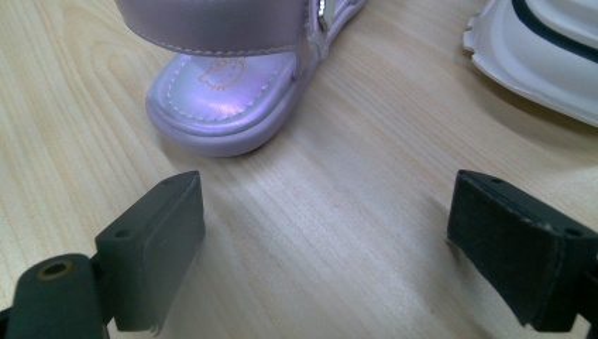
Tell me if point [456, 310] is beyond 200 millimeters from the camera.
no

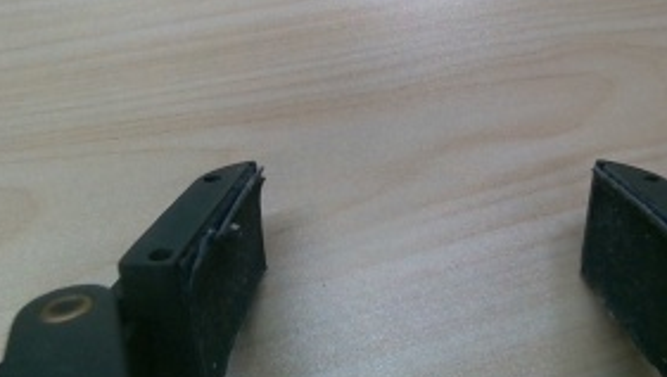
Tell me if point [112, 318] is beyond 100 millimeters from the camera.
no

